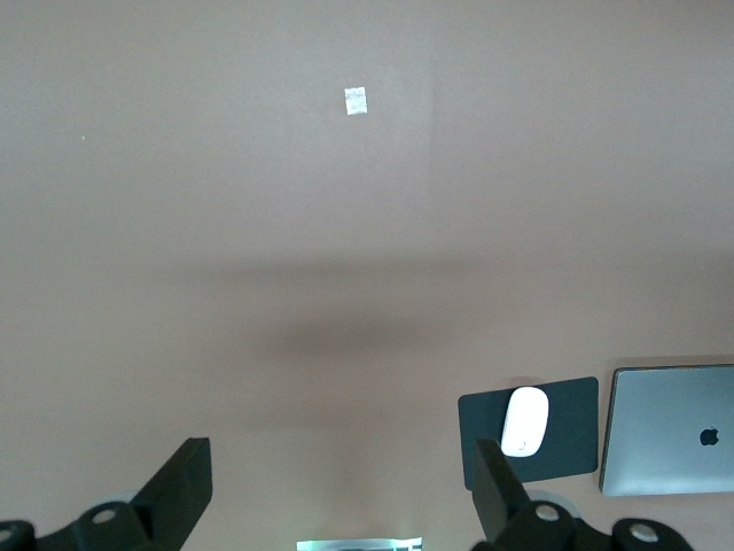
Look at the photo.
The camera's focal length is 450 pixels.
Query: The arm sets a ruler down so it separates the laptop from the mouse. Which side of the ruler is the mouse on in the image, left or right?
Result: left
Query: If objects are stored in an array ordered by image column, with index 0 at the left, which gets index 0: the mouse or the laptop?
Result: the mouse
